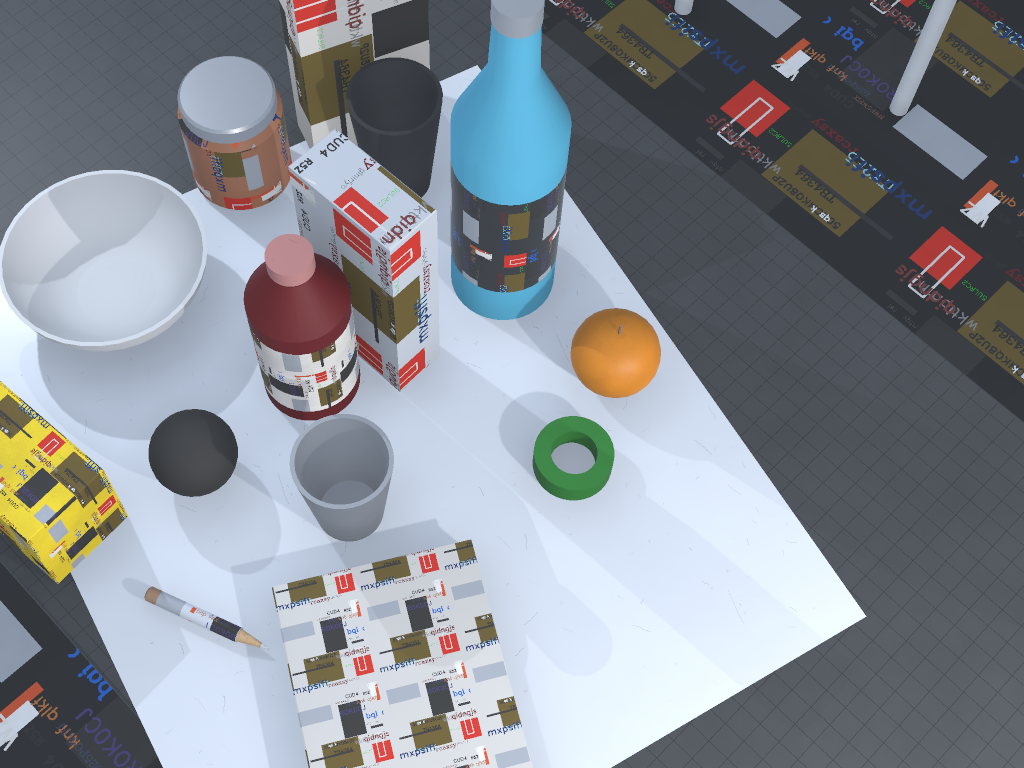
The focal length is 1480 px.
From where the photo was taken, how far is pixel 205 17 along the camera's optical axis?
119.1 centimetres

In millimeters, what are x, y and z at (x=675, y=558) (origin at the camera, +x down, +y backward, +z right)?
(118, -997, 110)

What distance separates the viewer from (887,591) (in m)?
0.992

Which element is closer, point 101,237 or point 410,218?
point 410,218

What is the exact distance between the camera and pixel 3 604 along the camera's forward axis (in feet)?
6.239

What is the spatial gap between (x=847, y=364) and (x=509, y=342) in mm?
245

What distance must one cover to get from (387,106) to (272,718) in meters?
0.446

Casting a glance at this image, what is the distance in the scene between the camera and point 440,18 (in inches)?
47.20

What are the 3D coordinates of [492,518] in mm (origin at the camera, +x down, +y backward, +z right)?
(92, -1005, -13)

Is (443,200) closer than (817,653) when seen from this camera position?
No

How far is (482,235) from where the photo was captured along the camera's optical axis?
0.979 meters

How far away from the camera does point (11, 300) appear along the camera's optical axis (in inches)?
39.78

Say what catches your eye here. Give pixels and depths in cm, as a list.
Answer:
- cup (397,108): 109.0 cm
- jar (234,132): 102.4 cm

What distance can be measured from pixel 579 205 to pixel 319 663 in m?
0.403

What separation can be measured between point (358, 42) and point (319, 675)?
43.5 cm

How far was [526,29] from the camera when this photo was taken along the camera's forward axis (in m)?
0.826

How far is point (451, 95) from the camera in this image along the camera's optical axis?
45.83 inches

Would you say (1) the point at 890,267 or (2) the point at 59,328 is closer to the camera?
(2) the point at 59,328
